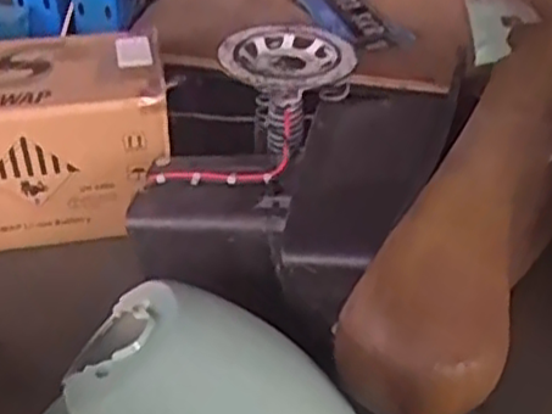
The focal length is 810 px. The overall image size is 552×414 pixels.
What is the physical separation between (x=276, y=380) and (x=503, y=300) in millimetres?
249

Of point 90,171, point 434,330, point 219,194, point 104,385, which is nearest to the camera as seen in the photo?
point 104,385

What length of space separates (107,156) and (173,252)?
0.646ft

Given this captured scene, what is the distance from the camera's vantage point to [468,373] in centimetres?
90.4

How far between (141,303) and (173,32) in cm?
56.5

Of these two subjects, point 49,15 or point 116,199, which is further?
point 49,15

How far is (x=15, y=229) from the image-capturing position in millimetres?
1162

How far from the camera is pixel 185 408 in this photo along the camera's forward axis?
80.7 cm

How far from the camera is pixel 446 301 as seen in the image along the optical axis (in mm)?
863

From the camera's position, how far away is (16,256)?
1134 mm

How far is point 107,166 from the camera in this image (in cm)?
114.0

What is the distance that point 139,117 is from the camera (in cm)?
109.4

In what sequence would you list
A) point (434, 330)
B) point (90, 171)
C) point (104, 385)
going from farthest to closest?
1. point (90, 171)
2. point (434, 330)
3. point (104, 385)

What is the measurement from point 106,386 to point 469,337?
0.39m

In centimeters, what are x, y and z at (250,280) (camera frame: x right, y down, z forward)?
(-3.2, 9.1, 99.3)

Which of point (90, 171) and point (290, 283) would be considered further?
point (90, 171)

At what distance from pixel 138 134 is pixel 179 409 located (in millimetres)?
441

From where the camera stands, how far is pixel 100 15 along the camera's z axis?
4.443 ft

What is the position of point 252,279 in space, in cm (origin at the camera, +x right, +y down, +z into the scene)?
(-2.8, 8.9, 99.1)

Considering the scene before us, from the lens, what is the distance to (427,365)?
36.21 inches

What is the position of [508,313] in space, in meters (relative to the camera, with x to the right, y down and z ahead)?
(0.240, 0.110, 0.839)

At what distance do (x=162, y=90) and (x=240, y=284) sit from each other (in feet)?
0.93

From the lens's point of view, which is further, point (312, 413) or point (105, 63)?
point (105, 63)
